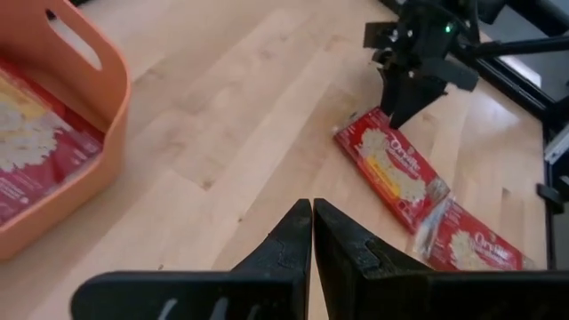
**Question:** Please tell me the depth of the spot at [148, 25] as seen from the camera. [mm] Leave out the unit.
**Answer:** 359

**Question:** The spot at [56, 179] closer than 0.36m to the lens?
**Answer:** Yes.

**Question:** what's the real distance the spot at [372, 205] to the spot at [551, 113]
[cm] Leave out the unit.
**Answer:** 51.4

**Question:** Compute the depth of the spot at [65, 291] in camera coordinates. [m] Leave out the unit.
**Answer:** 0.225

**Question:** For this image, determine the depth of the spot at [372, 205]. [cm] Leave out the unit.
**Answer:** 36.1

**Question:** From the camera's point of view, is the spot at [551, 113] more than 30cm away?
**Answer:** Yes.

